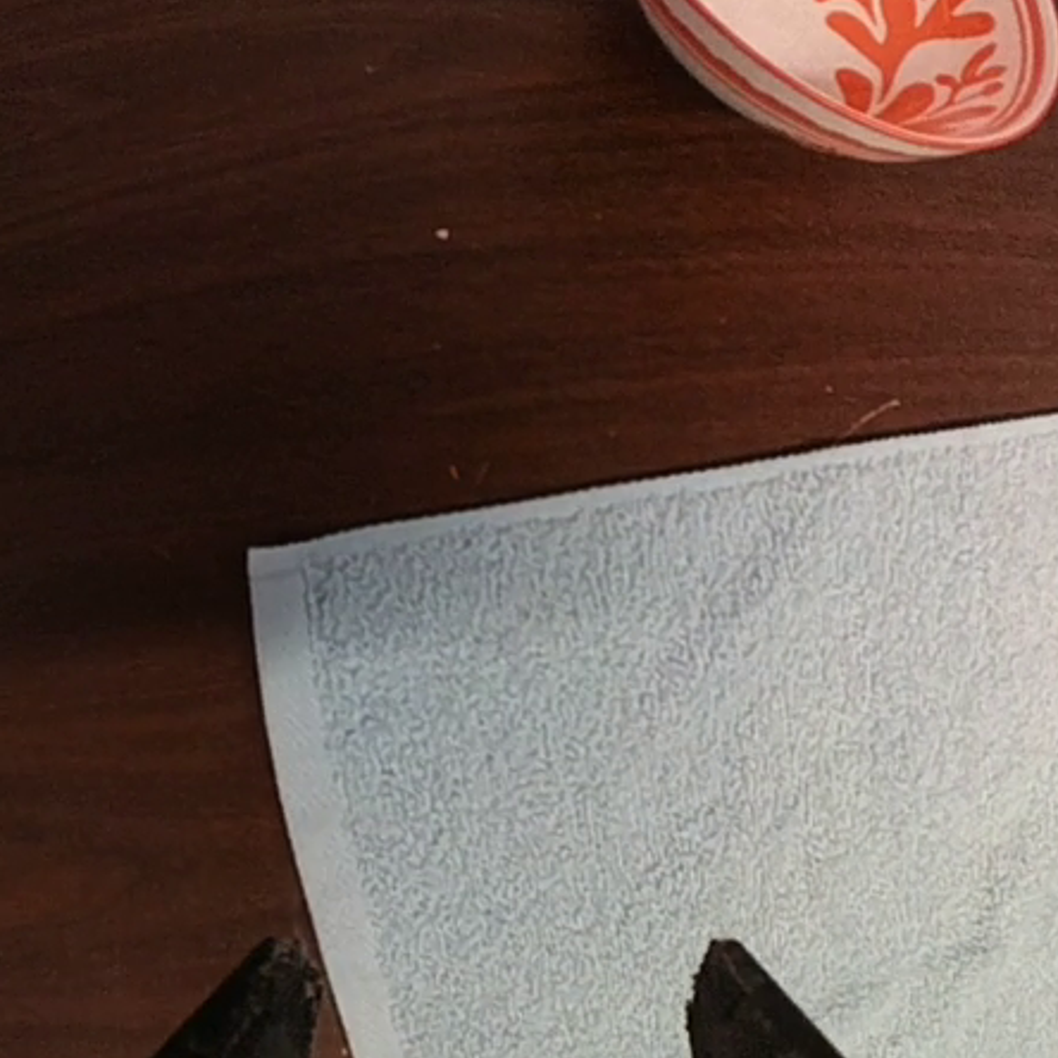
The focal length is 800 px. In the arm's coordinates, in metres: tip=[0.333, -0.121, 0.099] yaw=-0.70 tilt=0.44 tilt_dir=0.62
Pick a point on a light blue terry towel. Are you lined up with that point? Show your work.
Light blue terry towel: pixel (875, 711)
Going straight down, the gripper lands at: (453, 802)
Gap right in the image ≈ 0.109 m
Gap up in the image ≈ 0.018 m
Image right, in the arm's axes = (cos(yaw), sin(yaw)) = (cos(-0.70), sin(-0.70)) = (0.765, -0.644)
Image up, in the arm's axes = (-sin(yaw), cos(yaw)) = (0.644, 0.765)
Move = gap right × image right + gap up × image up = 0.109 × (0.765, -0.644) + 0.018 × (0.644, 0.765) = (0.095, -0.056) m
New position = tip + move = (0.333, -0.121) + (0.095, -0.056) = (0.428, -0.177) m
Length of the move = √(0.095² + (-0.056)²) = 0.110 m
Lined up (within 0.02 m)? 0.110 ≥ 0.02, so no
